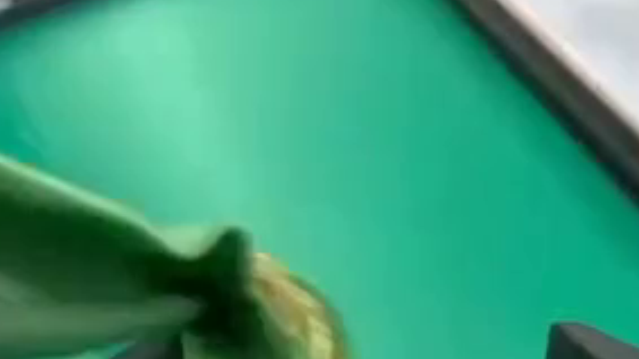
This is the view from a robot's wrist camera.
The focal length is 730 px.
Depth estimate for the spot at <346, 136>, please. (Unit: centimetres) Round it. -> 42 centimetres
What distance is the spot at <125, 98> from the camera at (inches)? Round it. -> 18 inches
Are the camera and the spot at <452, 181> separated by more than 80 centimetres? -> nope
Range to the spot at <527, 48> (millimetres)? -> 425 millimetres
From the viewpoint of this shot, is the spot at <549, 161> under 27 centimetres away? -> nope
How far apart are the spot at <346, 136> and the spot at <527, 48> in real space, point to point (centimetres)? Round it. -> 11 centimetres
